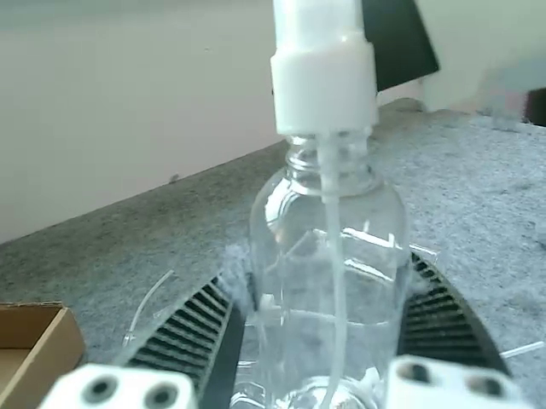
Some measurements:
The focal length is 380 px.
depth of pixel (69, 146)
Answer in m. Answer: That's 0.430m.
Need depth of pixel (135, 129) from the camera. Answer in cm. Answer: Around 46.6cm.
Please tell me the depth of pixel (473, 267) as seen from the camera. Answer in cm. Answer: Depth: 32.0cm.
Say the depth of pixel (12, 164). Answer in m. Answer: It's roughly 0.404m from the lens.
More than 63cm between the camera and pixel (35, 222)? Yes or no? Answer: No
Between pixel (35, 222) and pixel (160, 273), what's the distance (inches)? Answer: roughly 7.4in
